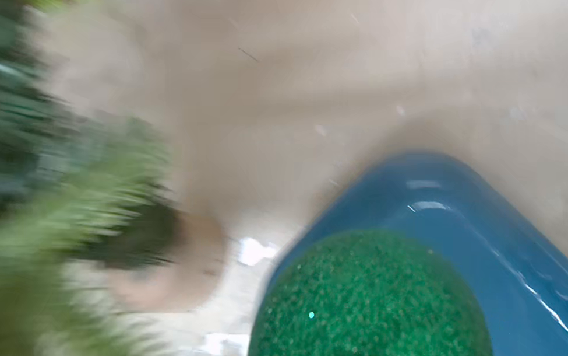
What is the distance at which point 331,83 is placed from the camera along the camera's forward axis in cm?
35.1

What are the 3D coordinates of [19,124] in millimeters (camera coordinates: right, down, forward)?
(-90, -18, 160)

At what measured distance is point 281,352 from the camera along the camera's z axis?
8.5 centimetres

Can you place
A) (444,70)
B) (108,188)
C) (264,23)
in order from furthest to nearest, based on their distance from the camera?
(264,23)
(444,70)
(108,188)

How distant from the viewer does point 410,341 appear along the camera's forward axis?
0.245ft

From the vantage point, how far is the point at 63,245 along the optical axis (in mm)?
161

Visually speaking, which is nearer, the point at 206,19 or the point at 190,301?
the point at 190,301

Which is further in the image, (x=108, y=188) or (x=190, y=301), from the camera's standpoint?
(x=190, y=301)

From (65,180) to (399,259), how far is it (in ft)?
0.434

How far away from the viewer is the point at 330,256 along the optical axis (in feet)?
0.295

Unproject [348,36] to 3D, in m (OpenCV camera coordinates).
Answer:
(0.062, -0.122, 0.357)

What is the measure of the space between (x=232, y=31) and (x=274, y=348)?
1.264 feet

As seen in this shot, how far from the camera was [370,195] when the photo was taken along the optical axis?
25.2cm

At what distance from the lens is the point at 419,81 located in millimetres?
311

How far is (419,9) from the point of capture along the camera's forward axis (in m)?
0.331

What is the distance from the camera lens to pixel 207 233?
0.337 m

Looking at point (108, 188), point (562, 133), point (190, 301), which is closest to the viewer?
point (108, 188)

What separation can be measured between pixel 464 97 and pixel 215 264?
23.6cm

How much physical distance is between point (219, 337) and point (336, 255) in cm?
26.9

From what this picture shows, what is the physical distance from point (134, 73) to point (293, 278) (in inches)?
16.97

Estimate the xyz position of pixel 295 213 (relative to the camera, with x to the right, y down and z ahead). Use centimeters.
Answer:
(1.2, 2.7, 33.0)

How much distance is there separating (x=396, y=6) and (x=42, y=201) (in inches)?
11.81

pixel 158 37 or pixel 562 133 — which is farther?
pixel 158 37
